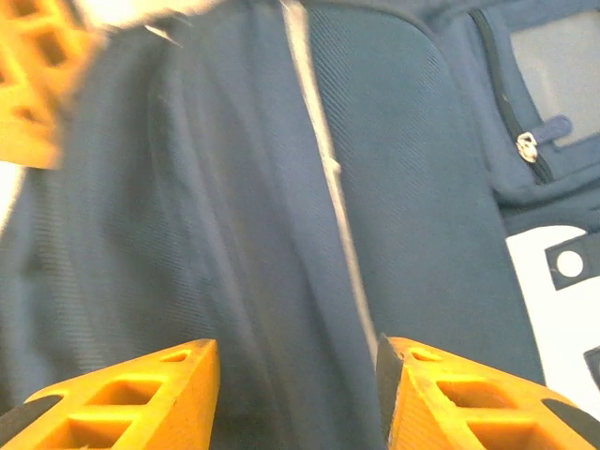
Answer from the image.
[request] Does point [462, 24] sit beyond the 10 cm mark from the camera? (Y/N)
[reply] Y
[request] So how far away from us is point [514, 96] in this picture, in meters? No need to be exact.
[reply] Maybe 0.22 m.
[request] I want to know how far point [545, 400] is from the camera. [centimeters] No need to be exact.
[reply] Estimated at 6 cm.
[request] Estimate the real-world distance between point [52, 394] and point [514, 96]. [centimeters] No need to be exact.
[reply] Around 25 cm, point to point.
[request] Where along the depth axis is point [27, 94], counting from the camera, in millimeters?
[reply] Estimated at 101 mm.
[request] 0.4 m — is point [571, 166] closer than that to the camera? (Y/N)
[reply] Y
